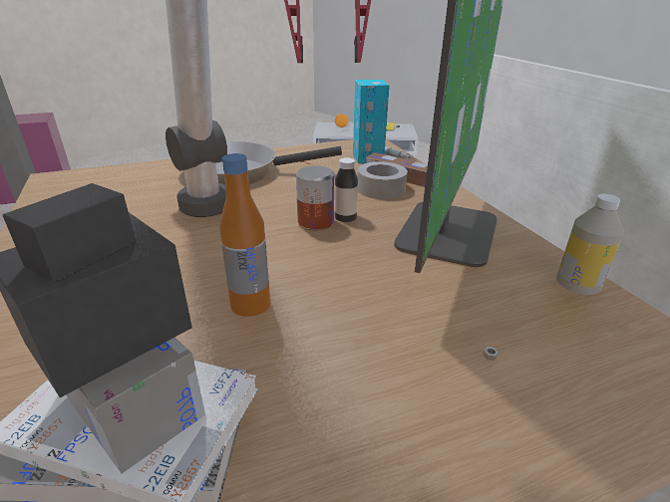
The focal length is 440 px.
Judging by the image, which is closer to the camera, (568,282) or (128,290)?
(128,290)

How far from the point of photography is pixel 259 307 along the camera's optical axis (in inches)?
25.54

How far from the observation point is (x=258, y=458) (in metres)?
0.456

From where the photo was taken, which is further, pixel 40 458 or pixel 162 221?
pixel 162 221

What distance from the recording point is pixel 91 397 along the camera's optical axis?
35.0 cm

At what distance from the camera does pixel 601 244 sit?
0.655 metres

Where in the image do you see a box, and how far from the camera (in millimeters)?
(97,308), 344 millimeters

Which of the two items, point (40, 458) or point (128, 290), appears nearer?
point (128, 290)

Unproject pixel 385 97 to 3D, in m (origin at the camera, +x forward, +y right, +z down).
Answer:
(1.121, 0.127, -0.390)

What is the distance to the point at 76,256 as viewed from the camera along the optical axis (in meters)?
0.331

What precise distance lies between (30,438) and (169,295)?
19.6cm

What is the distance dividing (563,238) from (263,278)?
86.9 centimetres

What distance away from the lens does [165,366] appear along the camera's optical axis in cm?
38.0

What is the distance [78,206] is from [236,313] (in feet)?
1.148

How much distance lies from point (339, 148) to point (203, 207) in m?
0.369

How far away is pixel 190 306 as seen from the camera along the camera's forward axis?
0.669 metres

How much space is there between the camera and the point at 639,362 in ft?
1.894

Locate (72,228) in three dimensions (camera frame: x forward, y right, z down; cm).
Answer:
(32.3, -19.0, -1.6)

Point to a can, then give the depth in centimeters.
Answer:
[315,197], 83.6 centimeters
